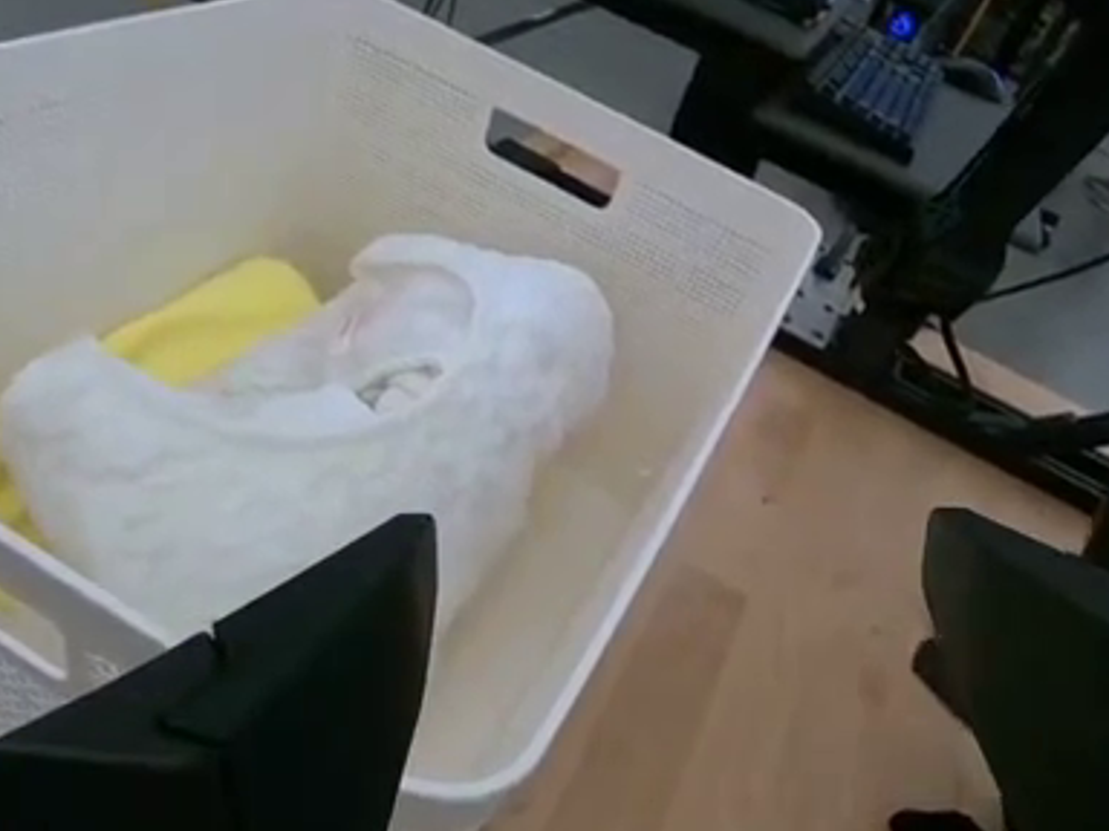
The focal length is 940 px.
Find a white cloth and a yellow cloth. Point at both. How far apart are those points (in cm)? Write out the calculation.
White cloth: at (397, 411), depth ≈ 37.7 cm
Yellow cloth: at (255, 298), depth ≈ 50.4 cm
Difference across the image ≈ 11.7 cm
Depth difference = 50.4 − 37.7 = 12.7 cm
Total distance = √(difference across the image² + depth difference²) = √(11.7² + 12.7²) = 17.3 cm
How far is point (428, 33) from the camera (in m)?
0.502
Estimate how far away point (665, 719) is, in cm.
47.8
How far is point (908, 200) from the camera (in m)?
1.017
